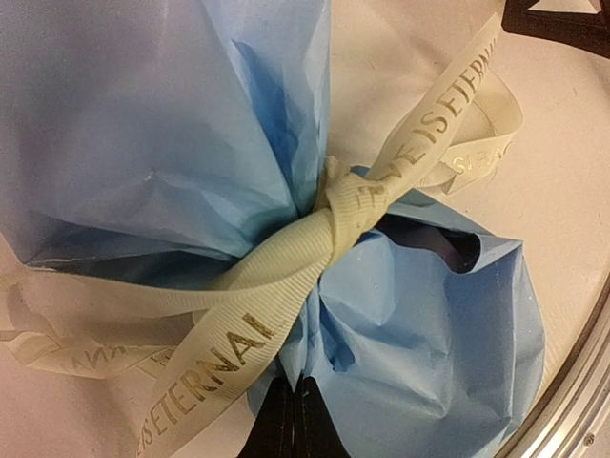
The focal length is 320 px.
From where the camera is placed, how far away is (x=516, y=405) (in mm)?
99

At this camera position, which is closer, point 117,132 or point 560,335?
point 117,132

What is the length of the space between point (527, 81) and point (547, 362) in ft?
0.650

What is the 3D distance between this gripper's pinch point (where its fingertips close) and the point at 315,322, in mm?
25

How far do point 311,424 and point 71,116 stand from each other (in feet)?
0.526

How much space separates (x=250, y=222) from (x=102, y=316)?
93 millimetres

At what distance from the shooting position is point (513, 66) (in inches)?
7.01

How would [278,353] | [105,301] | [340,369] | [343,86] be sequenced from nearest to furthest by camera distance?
[278,353], [340,369], [105,301], [343,86]

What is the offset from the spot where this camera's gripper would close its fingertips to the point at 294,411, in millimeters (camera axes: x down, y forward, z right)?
(-5, -21, -1)

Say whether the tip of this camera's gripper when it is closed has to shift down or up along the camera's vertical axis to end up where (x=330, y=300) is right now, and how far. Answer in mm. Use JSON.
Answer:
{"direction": "up", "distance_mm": 29}

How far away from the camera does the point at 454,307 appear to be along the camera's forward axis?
0.358ft

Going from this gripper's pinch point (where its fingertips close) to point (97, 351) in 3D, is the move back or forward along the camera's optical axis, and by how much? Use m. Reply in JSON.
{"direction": "forward", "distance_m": 0.027}

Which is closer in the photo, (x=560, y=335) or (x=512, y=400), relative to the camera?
(x=512, y=400)

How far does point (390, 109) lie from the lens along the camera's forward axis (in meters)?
0.156

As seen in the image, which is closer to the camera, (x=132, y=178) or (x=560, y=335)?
(x=132, y=178)

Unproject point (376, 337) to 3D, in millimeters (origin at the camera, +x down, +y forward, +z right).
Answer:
(40, 106, 28)

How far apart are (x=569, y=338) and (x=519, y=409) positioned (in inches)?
4.87

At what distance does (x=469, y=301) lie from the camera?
0.345ft

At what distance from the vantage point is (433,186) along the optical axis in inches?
5.96

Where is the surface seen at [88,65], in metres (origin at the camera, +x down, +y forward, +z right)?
(-0.080, 0.128, -0.106)

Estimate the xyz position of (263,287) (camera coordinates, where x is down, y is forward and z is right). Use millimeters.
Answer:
(15, 75, -8)

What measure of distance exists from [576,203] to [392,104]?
0.164 m

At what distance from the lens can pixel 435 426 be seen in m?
0.102

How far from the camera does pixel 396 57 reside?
161mm

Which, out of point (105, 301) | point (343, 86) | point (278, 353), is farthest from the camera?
point (343, 86)

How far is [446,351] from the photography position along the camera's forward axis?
0.110 metres

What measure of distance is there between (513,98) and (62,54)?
27.4cm
